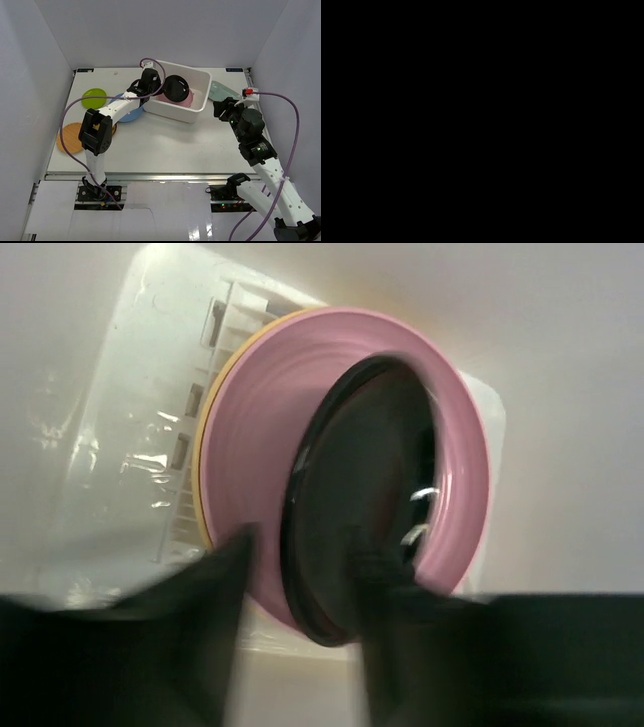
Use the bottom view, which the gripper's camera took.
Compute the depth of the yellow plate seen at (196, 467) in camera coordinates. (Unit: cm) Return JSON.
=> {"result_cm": 19.5}
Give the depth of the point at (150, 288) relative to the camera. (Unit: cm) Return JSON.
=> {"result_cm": 22.5}
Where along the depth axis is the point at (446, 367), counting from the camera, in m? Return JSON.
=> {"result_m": 0.259}
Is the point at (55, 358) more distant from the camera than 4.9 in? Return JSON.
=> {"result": true}
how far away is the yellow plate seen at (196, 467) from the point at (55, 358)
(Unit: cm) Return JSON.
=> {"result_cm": 11.2}
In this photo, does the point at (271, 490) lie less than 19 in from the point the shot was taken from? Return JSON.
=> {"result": true}
